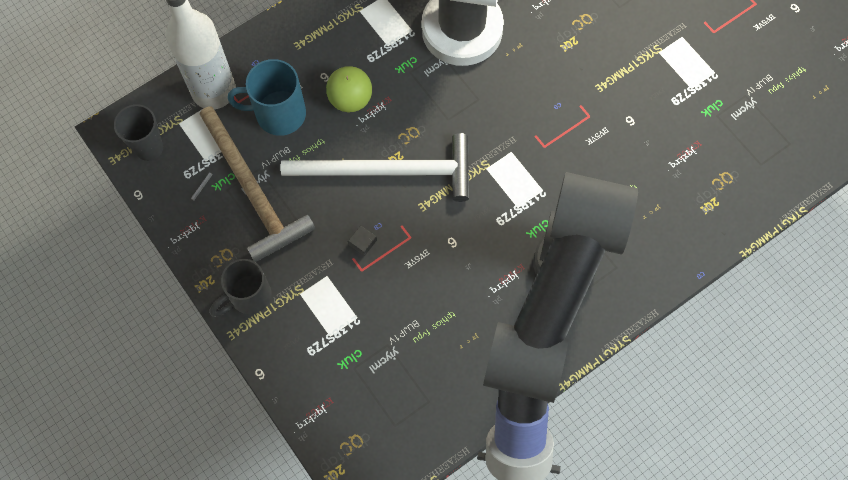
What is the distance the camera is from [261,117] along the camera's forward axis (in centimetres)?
179.1

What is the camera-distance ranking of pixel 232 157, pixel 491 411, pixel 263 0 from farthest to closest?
pixel 263 0
pixel 232 157
pixel 491 411

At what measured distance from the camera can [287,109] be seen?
1763mm

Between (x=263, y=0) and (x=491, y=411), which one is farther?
(x=263, y=0)

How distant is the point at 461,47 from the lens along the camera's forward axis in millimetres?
1852

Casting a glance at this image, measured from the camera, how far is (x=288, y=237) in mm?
1753

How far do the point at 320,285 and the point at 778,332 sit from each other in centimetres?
114.8

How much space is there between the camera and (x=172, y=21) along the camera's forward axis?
164.9 centimetres

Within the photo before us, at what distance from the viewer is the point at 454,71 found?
1.876m

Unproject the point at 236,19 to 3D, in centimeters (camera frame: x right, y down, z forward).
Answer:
(-45.5, -53.5, 268.1)

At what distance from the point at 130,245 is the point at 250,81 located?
0.855 m

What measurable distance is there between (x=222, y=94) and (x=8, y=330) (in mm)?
941

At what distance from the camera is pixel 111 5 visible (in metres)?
2.698

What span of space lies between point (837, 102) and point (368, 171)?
0.793 meters

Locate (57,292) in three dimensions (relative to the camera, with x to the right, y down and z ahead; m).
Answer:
(-0.813, 0.116, 2.451)

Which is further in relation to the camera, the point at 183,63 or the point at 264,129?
the point at 264,129

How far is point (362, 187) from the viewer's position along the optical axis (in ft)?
5.926

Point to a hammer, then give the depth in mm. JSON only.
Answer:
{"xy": [393, 167], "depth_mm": 1791}
